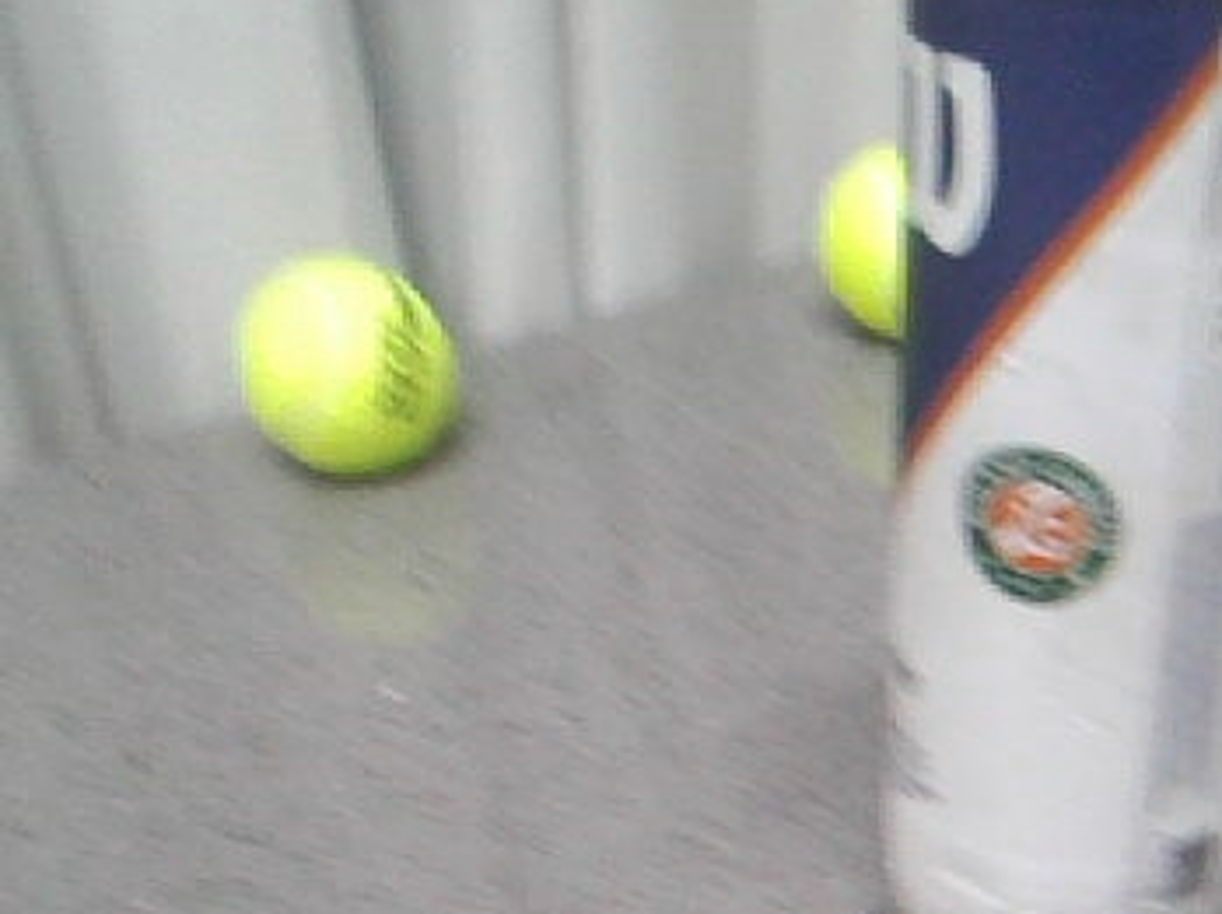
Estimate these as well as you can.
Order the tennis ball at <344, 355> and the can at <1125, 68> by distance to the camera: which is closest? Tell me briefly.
The can is closest.
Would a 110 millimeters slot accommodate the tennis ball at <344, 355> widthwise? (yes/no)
Yes.
